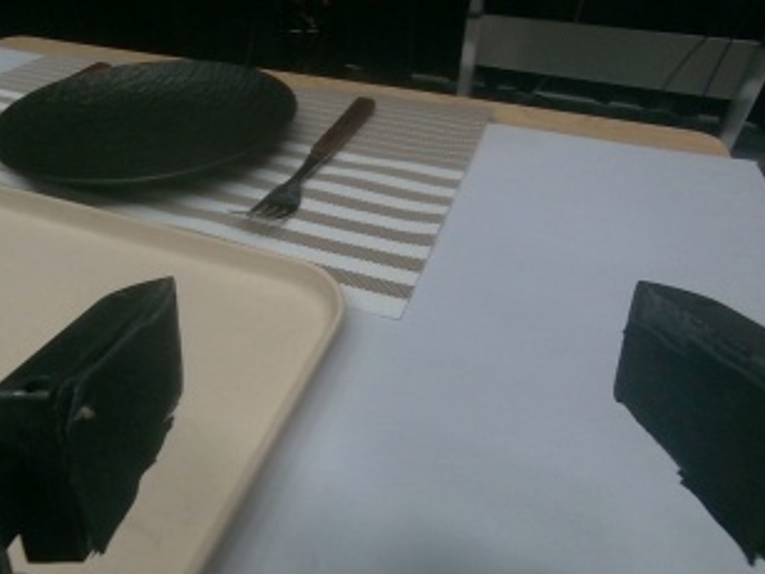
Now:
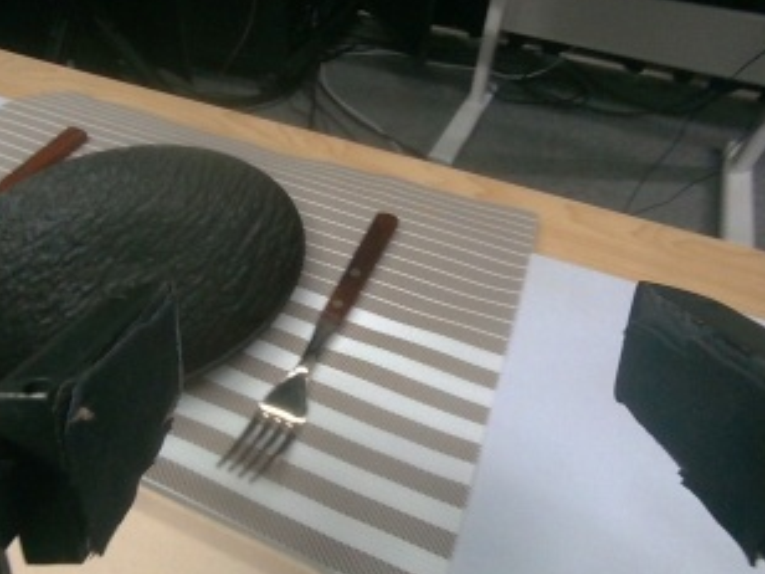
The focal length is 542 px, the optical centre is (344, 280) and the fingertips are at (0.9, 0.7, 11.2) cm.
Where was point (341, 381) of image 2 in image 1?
[326, 186]
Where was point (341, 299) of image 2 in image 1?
[325, 140]
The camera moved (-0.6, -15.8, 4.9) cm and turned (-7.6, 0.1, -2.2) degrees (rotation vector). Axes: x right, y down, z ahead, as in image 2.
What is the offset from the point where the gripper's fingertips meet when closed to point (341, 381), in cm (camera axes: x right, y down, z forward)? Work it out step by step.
Match in image 1: (326, 186)
Lens distortion: small
Without the rotation = (326, 186) rotated by (7.6, -0.1, 2.2) degrees = (330, 109)
Disparity in y = 109 - 381 = -272 px
Pixels from centre = 109 - 280 = -171 px
Depth = (focal length · move down - pixels from centre · move ahead) / disparity = (542 · (-15.8) - (-171) · 4.9) / (-272) = (-8563.6 - (-837.9)) / (-272) = -7725.7 / (-272) = 28.4 cm
Right of the camera = (x - centre x) · depth / focal length = (341 - 344) · 28.4 / 542 = -0.2 cm
Down from the camera = (y - centre y) · depth / focal length = (381 - 280) · 28.4 / 542 = 5.3 cm
From the fingertips = (right, down, depth) - fingertips = (-0.2, 5.3, 28.4) - (0.9, 0.7, 11.2) = (-1.1, 4.6, 17.2) cm
Is that point where the fingertips would close? no
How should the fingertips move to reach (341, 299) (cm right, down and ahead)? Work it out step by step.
Match in image 1: (325, 140)
Lens distortion: small
Without the rotation = (325, 140) rotated by (7.6, -0.1, 2.2) degrees = (330, 59)
Disparity in y = 59 - 299 = -240 px
Pixels from centre = 59 - 280 = -221 px
Depth = (focal length · move down - pixels from centre · move ahead) / disparity = (542 · (-15.8) - (-221) · 4.9) / (-240) = (-8563.6 - (-1082.9)) / (-240) = -7480.7 / (-240) = 31.2 cm
Right of the camera = (x - centre x) · depth / focal length = (341 - 344) · 31.2 / 542 = -0.2 cm
Down from the camera = (y - centre y) · depth / focal length = (299 - 280) · 31.2 / 542 = 1.1 cm
From the fingertips = (right, down, depth) - fingertips = (-0.2, 1.1, 31.2) - (0.9, 0.7, 11.2) = (-1.1, 0.4, 20.0) cm
Is that point where the fingertips would close? no
